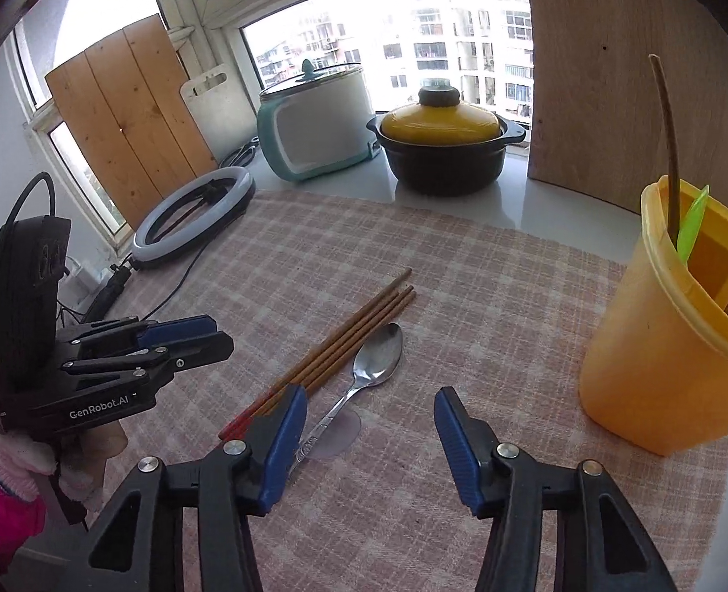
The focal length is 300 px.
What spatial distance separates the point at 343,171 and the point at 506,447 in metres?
0.437

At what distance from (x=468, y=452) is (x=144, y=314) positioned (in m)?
0.419

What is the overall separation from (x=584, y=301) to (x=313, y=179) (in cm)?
39.6

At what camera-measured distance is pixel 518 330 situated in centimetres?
21.5

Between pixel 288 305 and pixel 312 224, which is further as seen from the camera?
pixel 312 224

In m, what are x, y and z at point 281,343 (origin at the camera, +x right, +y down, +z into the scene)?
(-0.073, 0.041, 0.256)

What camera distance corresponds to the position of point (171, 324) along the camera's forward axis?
0.174 m

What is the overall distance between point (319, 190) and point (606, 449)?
0.439 m

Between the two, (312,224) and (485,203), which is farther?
(312,224)

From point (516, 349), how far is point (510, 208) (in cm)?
18.2

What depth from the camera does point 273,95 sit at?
340 millimetres

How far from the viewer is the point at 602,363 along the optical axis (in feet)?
0.449

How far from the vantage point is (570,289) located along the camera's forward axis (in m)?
0.225

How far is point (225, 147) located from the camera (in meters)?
0.589

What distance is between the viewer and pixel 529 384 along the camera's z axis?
187 millimetres

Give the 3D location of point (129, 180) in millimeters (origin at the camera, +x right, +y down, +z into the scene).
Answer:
(-453, -230, 425)

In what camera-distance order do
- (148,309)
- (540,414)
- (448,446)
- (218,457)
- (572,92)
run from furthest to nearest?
1. (148,309)
2. (572,92)
3. (540,414)
4. (448,446)
5. (218,457)

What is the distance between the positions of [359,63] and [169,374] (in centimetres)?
48.1

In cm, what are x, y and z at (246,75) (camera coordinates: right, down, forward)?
(-27.3, -51.8, 53.0)

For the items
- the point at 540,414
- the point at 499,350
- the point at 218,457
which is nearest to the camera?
the point at 218,457

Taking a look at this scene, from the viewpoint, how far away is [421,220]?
1.047ft

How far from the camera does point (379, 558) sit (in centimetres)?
13.5

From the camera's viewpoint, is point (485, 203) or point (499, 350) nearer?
point (499, 350)
